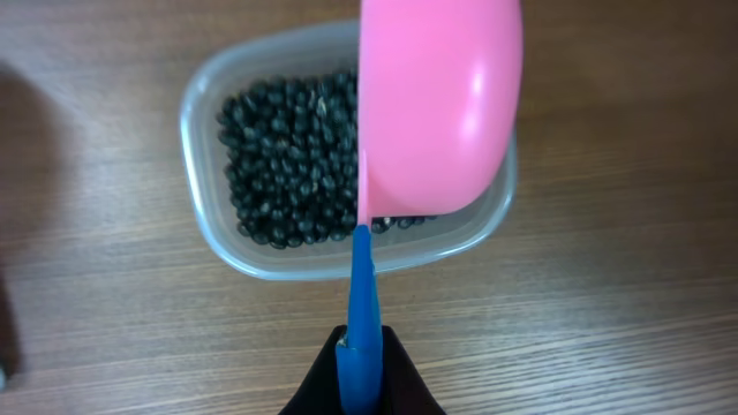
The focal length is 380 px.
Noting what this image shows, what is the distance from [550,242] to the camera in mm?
273

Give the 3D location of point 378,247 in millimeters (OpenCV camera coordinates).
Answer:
(7, 22, 204)

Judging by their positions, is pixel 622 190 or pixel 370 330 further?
pixel 622 190

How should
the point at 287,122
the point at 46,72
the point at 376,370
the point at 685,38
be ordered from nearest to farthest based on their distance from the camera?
the point at 376,370, the point at 287,122, the point at 46,72, the point at 685,38

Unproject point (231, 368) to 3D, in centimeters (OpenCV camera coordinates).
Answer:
(-9.6, 11.6, 26.6)

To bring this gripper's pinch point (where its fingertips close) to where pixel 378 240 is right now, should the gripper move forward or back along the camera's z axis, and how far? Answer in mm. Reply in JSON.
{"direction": "forward", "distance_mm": 119}

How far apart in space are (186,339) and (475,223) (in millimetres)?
213

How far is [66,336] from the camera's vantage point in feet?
0.83

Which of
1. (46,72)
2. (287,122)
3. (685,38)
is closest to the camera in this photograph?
(287,122)

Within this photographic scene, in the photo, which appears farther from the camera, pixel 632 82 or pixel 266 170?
pixel 632 82

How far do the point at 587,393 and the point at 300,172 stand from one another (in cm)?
28.3

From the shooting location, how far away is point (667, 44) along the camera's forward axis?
261 mm

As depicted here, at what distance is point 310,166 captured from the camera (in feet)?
0.66

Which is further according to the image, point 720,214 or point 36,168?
point 720,214

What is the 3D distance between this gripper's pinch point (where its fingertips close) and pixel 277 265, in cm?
10.4

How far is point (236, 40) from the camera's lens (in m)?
0.24

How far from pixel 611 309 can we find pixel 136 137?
1.188 ft

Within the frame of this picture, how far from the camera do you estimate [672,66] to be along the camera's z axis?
10.34 inches

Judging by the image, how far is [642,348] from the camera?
29.0cm

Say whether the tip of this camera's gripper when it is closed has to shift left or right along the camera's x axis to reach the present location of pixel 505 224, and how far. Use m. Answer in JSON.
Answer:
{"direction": "right", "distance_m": 0.101}

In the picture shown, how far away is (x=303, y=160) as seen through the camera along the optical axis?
7.86 inches

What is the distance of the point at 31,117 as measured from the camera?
0.23 m

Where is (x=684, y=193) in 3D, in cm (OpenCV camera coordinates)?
(23.8, -1.0, 27.6)

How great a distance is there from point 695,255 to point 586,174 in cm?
11.2

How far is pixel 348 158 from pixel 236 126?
0.06m

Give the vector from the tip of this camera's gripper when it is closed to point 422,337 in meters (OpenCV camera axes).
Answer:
(0.043, 0.061, 0.180)

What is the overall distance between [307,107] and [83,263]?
0.19m
